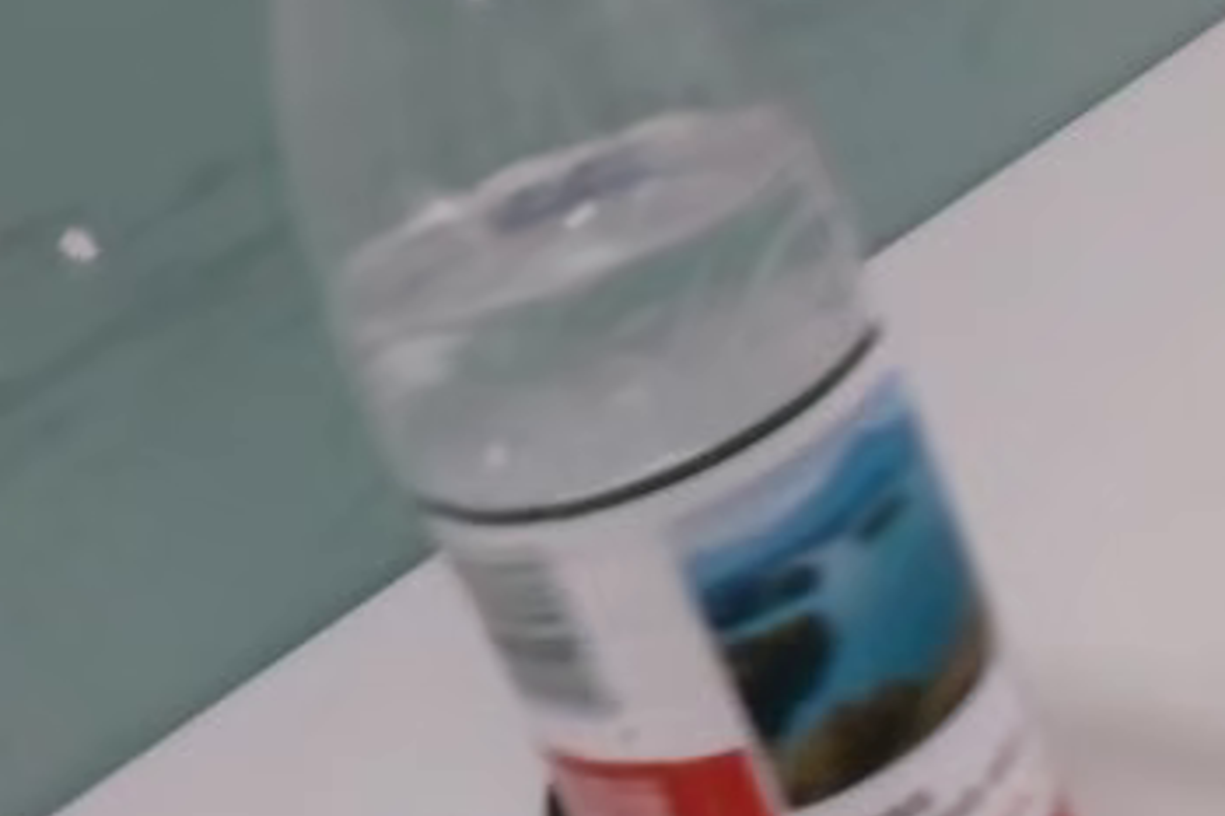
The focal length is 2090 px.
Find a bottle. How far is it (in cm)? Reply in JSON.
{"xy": [582, 243], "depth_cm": 23.6}
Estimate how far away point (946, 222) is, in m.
0.65
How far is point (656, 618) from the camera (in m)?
0.25
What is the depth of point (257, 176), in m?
0.55
